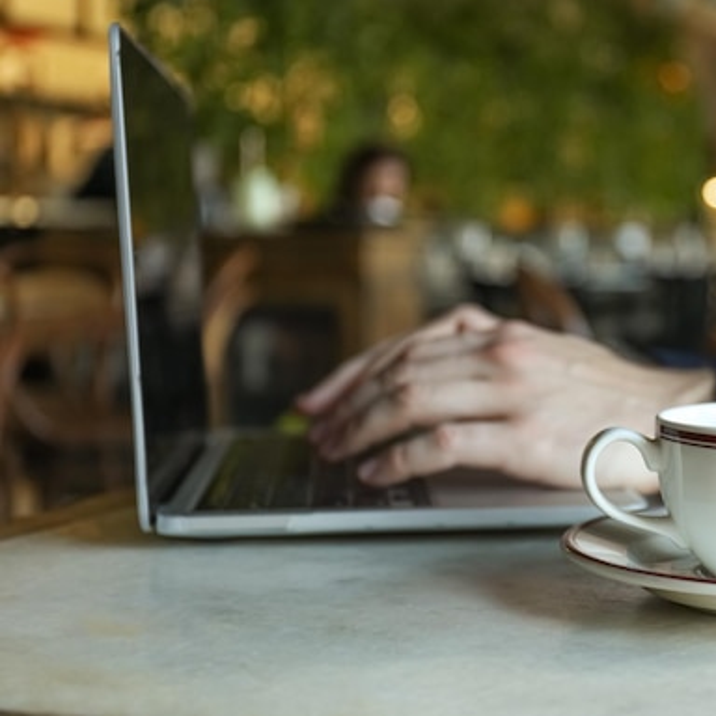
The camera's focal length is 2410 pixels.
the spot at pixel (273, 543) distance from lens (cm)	97.3
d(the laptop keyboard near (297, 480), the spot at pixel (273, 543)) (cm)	11.1
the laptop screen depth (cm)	113.7
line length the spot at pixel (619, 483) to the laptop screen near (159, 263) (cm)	26.3
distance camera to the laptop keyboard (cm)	108.2
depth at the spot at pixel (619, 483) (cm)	102.3
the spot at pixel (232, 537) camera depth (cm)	97.7
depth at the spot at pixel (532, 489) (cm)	104.2
